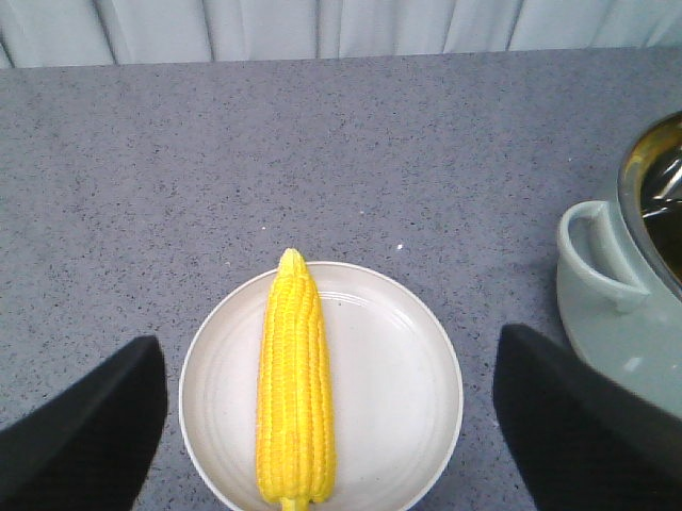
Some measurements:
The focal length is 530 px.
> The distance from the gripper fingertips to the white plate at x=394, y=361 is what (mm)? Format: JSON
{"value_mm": 290}
